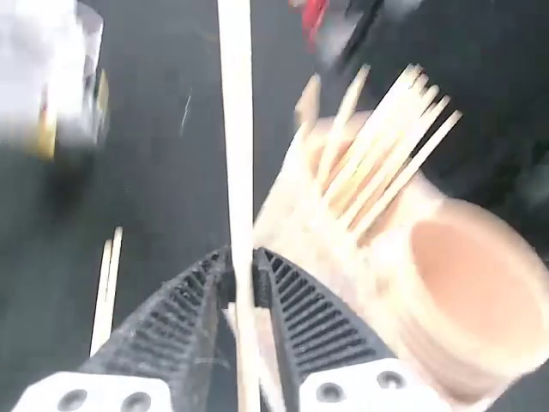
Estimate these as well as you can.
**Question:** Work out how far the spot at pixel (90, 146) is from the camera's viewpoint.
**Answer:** ~0.343 metres

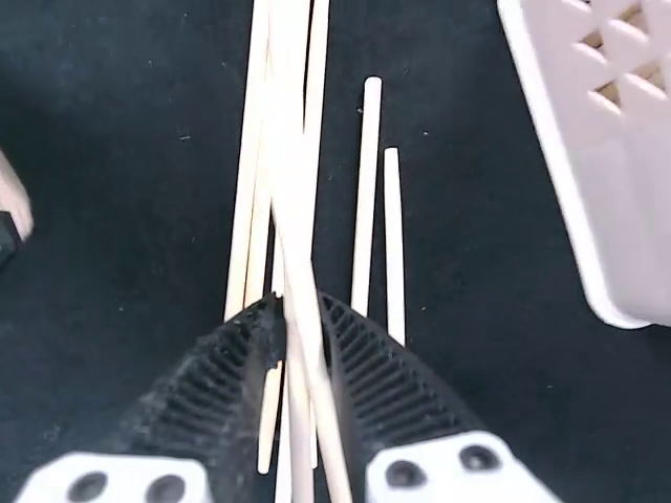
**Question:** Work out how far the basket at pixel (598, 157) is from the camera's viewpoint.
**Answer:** ~0.161 metres

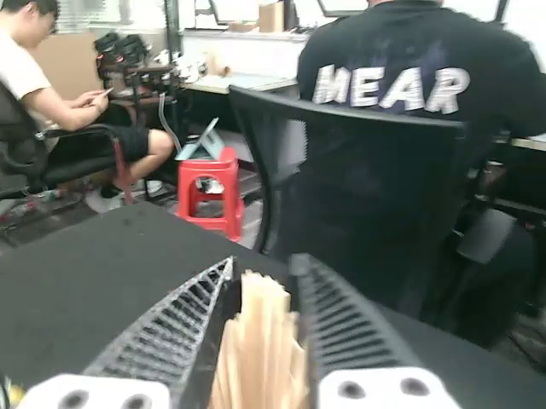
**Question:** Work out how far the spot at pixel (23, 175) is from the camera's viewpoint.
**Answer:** ~1.435 metres

